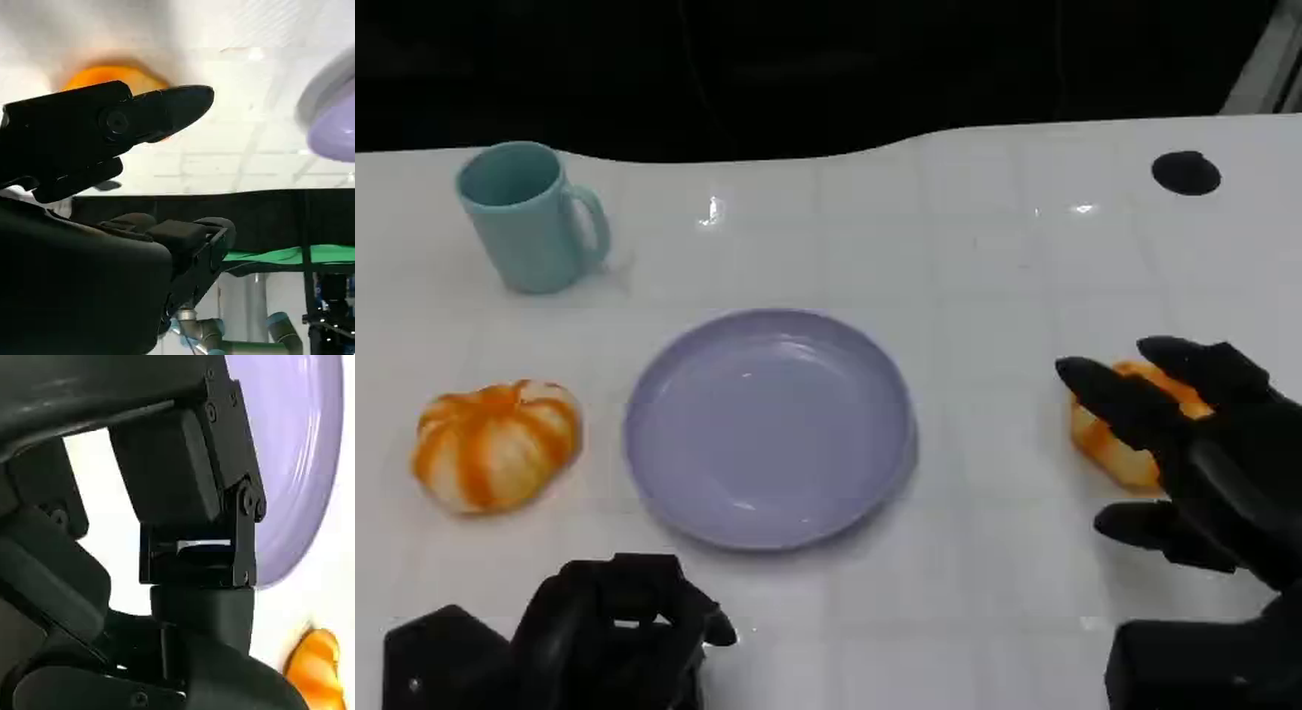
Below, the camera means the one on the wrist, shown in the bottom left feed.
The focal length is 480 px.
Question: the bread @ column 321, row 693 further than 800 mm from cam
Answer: no

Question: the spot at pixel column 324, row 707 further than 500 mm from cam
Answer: no

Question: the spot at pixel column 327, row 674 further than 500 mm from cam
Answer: no

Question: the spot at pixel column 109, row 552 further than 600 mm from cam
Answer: no

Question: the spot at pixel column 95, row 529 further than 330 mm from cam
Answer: no

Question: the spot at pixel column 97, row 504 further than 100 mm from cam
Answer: yes

